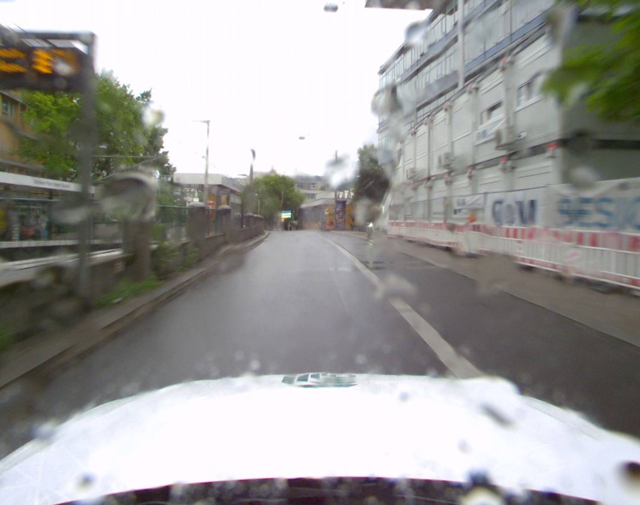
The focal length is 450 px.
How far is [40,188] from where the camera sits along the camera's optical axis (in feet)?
65.5

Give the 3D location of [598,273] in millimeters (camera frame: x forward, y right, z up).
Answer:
(8453, 5099, -349)

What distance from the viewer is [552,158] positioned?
1021cm

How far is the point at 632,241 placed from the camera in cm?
759

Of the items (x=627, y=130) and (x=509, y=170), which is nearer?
(x=627, y=130)

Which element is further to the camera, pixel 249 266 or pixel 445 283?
pixel 249 266

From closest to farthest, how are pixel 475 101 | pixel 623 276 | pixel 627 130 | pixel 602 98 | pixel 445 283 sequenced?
pixel 602 98
pixel 623 276
pixel 445 283
pixel 627 130
pixel 475 101

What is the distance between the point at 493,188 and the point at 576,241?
4581mm

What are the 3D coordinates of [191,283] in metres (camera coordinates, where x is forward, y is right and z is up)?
(9.49, -2.70, -0.61)

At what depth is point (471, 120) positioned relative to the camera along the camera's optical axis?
48.6 feet

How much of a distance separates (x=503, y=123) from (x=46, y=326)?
10.9 metres

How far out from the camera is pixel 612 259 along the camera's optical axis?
26.4ft

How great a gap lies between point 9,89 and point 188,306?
391 cm

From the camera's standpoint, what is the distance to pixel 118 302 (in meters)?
6.67

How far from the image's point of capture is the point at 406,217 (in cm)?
2316

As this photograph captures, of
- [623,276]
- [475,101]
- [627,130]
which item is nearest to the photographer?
[623,276]

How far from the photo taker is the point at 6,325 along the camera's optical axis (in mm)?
4610

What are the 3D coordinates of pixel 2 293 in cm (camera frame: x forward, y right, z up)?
(443, -312, -38)

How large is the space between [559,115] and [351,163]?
52.0m

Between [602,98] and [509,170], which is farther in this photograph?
[509,170]

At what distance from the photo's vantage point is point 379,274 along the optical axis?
991 centimetres

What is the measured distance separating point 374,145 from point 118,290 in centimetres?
5899

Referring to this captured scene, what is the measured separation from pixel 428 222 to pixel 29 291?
1665 cm
